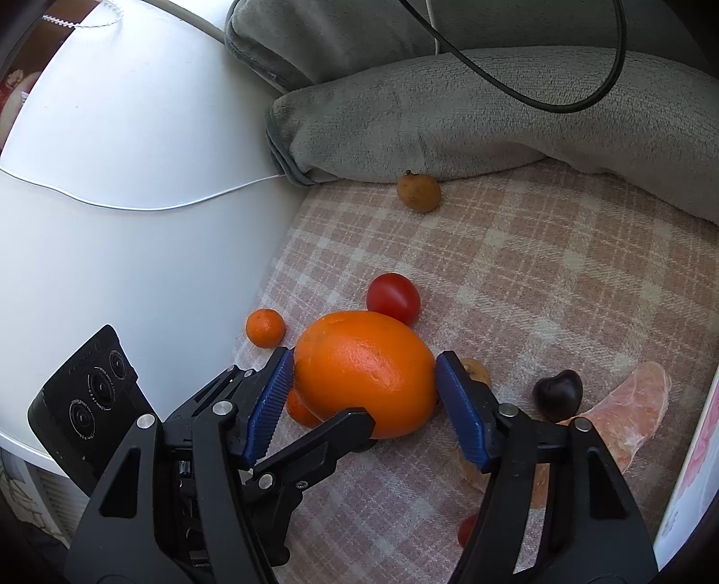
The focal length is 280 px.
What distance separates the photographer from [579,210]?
11.3 cm

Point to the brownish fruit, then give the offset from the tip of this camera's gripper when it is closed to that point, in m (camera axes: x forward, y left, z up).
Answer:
(419, 191), offset (0.039, -0.036, 0.095)

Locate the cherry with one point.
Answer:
(557,394)

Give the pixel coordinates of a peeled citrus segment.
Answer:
[629, 413]

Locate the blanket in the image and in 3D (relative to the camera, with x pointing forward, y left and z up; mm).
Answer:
(450, 116), at (137, -53, 99)

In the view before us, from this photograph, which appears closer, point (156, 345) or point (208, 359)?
point (156, 345)

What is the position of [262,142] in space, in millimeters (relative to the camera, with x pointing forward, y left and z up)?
(269, 111, 159)

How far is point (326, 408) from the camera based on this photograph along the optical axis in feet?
0.357

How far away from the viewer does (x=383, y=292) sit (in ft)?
0.506

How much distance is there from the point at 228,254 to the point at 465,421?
291 millimetres

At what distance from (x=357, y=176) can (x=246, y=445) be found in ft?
0.721

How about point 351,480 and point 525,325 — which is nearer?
point 525,325

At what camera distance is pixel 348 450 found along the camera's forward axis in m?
0.096

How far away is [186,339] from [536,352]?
1.102ft

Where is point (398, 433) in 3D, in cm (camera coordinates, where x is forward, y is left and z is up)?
(11.1, -1.7, -6.8)

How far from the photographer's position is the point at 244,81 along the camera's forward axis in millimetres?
226

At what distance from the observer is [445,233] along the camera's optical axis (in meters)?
0.168

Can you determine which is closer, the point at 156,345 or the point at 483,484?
the point at 483,484

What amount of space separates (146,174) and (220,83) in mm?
125

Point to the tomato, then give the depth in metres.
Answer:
(394, 297), 0.151 metres

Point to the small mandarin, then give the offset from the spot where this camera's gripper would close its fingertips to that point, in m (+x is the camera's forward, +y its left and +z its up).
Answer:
(265, 328), offset (0.099, 0.084, -0.003)

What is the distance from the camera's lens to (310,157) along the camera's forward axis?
23.6 cm

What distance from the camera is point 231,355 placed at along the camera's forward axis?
0.322 metres
